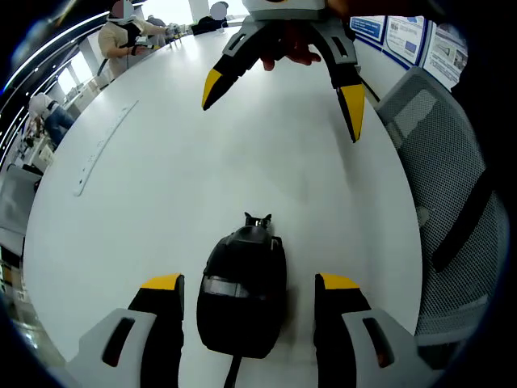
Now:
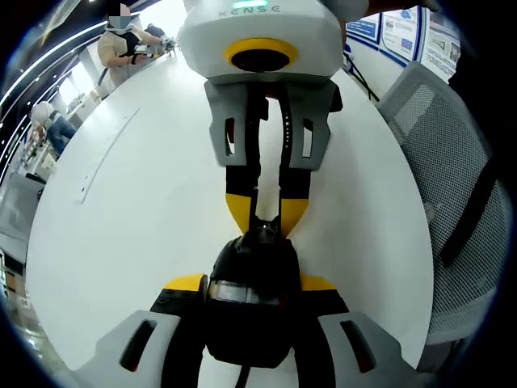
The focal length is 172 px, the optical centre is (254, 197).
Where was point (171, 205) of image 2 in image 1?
[169, 199]
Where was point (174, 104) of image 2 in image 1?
[174, 96]
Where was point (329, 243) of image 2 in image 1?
[321, 242]
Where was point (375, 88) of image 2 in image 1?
[376, 88]
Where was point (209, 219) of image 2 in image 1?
[206, 214]
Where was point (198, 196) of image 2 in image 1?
[195, 190]
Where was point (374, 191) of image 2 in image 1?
[368, 193]
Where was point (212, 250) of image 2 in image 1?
[208, 244]
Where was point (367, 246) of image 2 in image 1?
[358, 246]
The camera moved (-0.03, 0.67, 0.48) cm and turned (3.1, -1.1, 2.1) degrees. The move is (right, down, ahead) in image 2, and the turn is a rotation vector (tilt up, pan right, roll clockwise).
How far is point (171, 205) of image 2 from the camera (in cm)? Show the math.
In image 1: (169, 199)
Lens distortion: too large to triangulate
Depth by eye: about 19.0 cm
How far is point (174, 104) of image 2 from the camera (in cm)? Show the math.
In image 1: (174, 96)
Lens distortion: too large to triangulate
Depth by eye: about 32.0 cm
